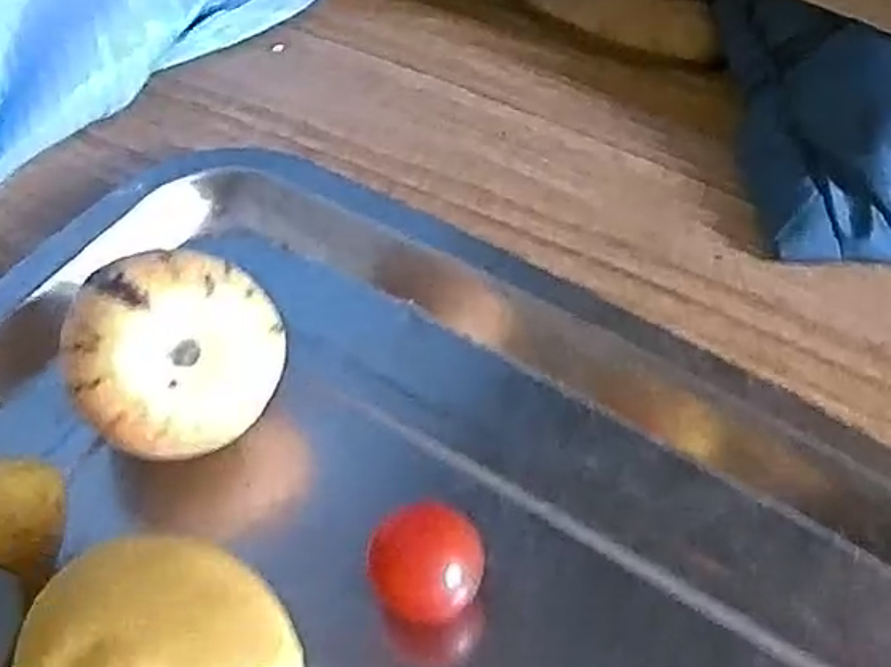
Should a gripper that must stay clear of the striped pale melon avoid moving left from the cherry tomato seen at [427, 562], as seen by the camera?
Answer: yes
If the hand sits mid-frame, which side of it, right or left, has less room to spare because of the striped pale melon?
Answer: left
When a scanner sweeps this picture from top to bottom, does it reach the cherry tomato seen at [427, 562] later than the striped pale melon?
Answer: yes
Suppose a haze effect is added that grows stronger toward the top of the picture; which of the striped pale melon or the cherry tomato seen at [427, 562] looks hazier?
Answer: the striped pale melon
